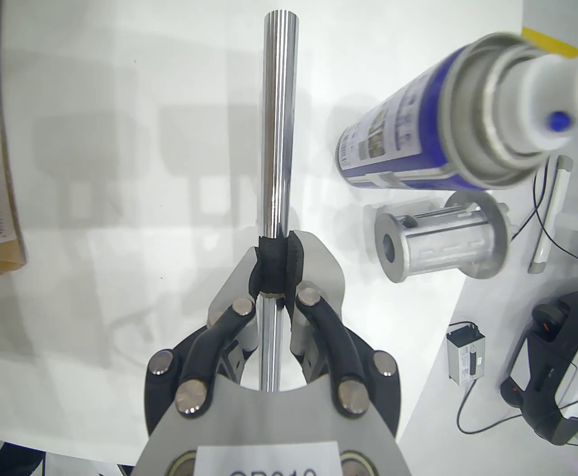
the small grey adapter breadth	15 cm
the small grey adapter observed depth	84 cm
